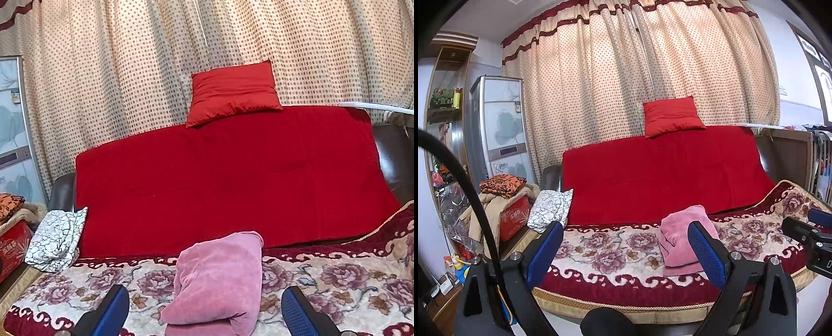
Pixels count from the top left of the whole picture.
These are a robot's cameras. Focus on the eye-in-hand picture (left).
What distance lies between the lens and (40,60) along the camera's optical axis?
1199 mm

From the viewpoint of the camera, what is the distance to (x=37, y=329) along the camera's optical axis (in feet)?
1.501

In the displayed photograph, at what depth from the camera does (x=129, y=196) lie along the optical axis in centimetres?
98.2

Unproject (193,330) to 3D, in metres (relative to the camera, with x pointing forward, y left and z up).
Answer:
(0.397, 0.027, -0.315)

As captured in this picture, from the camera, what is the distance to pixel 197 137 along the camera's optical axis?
988 millimetres

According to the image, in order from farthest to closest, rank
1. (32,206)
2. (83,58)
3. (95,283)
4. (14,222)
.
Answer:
(83,58)
(32,206)
(14,222)
(95,283)

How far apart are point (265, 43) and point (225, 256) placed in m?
1.044

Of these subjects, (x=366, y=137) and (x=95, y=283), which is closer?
(x=95, y=283)

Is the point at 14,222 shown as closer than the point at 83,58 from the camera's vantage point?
Yes

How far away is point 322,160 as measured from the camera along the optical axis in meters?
0.812

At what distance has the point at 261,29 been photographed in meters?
1.066

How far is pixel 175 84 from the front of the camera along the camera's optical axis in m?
1.189

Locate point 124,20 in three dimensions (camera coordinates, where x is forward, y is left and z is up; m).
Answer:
(1.115, 0.434, 0.851)

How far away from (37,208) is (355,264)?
142.5 centimetres

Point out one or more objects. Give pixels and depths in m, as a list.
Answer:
- floral blanket [375,290]: 0.414 m
- pink garment [218,283]: 0.440 m
- red cushion [232,92]: 1.031 m
- black-and-white cloth [57,235]: 0.891 m
- red throw [230,184]: 0.880 m

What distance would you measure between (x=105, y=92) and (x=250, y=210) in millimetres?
1004

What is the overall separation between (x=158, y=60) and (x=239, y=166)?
2.390 ft

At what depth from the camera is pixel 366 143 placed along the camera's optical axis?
0.810 m
